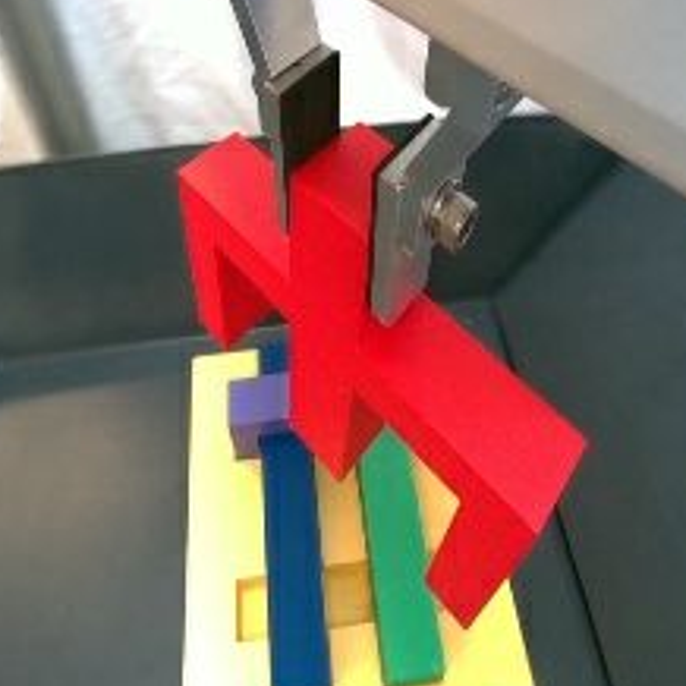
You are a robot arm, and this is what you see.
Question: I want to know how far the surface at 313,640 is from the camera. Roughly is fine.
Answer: Approximately 0.30 meters.

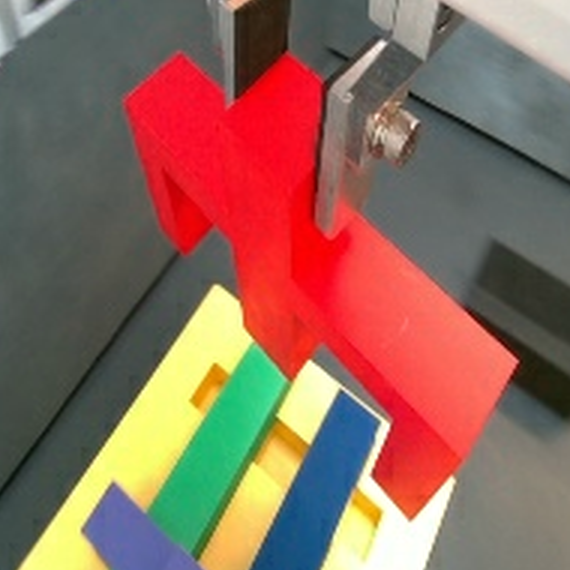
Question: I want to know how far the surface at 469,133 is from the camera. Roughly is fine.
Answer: Approximately 0.61 meters.

